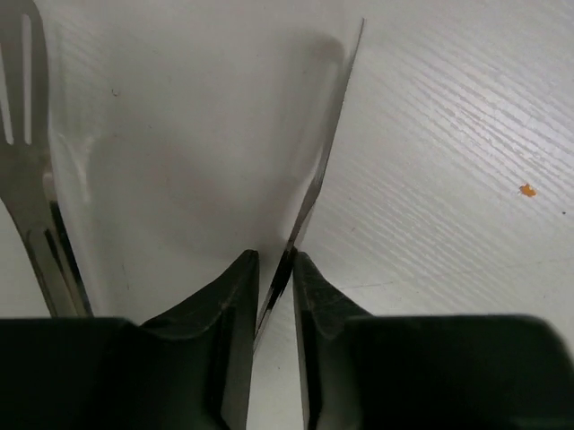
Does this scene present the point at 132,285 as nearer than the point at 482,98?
No

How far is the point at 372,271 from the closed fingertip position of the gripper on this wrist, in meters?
0.04

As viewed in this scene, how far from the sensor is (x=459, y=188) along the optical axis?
5.46 inches

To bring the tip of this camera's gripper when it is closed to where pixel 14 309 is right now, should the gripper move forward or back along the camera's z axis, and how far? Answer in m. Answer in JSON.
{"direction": "forward", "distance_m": 0.019}

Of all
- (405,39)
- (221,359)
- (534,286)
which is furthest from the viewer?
(534,286)

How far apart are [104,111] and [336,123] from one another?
93mm

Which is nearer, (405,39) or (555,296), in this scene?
(405,39)

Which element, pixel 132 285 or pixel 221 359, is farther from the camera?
pixel 132 285

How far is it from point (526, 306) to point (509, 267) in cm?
2.1

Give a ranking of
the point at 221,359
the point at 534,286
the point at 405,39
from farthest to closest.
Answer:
1. the point at 534,286
2. the point at 405,39
3. the point at 221,359

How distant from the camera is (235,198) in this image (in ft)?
0.48

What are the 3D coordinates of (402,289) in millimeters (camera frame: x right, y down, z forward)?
(49, 30, 152)

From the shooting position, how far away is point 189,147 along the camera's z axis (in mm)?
141

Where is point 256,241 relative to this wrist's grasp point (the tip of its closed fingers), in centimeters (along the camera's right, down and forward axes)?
(-0.8, -0.7, 0.1)

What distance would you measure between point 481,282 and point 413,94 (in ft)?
0.28

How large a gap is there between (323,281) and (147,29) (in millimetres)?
113

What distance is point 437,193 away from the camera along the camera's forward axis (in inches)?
5.51

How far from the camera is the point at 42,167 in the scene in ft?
0.48

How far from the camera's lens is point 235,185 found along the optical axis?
0.14 metres

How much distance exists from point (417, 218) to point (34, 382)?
0.14 meters

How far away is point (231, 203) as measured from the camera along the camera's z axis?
0.480 feet

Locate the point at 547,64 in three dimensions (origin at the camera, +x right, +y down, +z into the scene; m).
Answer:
(0.093, -0.056, 0.125)

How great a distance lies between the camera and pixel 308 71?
130 mm

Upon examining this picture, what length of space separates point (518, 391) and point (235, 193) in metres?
0.12

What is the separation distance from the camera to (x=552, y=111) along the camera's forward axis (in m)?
0.13

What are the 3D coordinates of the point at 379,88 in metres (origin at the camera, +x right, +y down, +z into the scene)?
(0.034, -0.049, 0.131)

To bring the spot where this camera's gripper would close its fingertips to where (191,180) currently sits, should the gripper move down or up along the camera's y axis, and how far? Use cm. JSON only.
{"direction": "up", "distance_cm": 3.3}
